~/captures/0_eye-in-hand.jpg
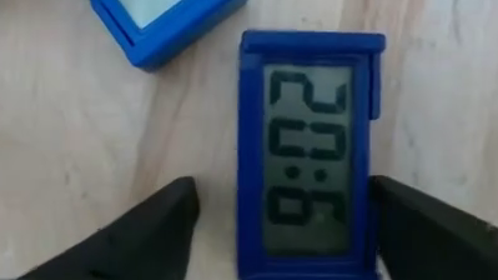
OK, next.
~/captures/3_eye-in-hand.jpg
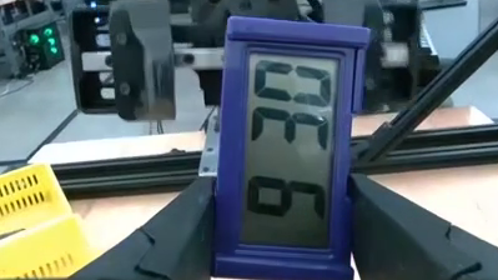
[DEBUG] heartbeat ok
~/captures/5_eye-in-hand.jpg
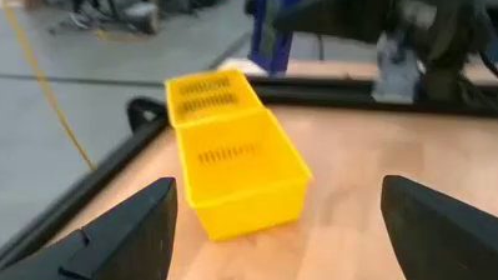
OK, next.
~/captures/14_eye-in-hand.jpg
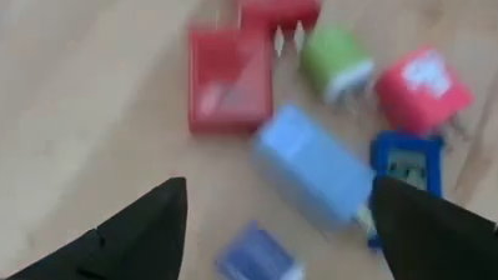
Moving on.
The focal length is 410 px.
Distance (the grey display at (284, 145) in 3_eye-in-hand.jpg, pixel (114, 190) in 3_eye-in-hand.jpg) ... 490 millimeters.
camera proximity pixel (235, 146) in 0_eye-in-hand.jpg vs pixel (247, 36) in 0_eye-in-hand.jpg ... Pixel (247, 36) in 0_eye-in-hand.jpg.
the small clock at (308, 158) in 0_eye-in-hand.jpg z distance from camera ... 89 millimeters.
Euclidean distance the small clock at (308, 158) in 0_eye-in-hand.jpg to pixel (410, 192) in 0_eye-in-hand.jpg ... 25 millimeters.
